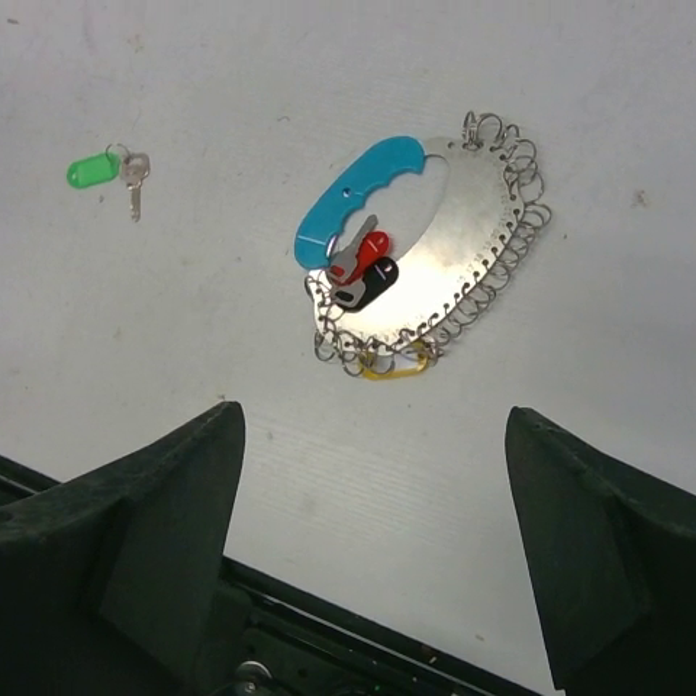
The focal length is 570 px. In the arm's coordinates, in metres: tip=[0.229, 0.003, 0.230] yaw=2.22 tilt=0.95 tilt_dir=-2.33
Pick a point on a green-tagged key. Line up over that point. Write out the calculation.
Green-tagged key: pixel (100, 167)
Where the gripper would land: (458, 396)
Offset right in the image ~ -0.280 m
Offset up in the image ~ 0.179 m
Image right, in the arm's axes = (cos(yaw), sin(yaw)) = (cos(2.22), sin(2.22)) = (-0.605, 0.797)
Image up, in the arm's axes = (-sin(yaw), cos(yaw)) = (-0.797, -0.605)
Move = offset right * image right + offset up * image up = -0.280 * (-0.605, 0.797) + 0.179 * (-0.797, -0.605) = (0.027, -0.331) m
Goal = tip + move = (0.229, 0.003) + (0.027, -0.331) = (0.256, -0.328) m
Distance to move = sqrt(0.027**2 + (-0.331)**2) = 0.332 m
Lined up before the move (within 0.02 m)? 0.332 >= 0.02, so no
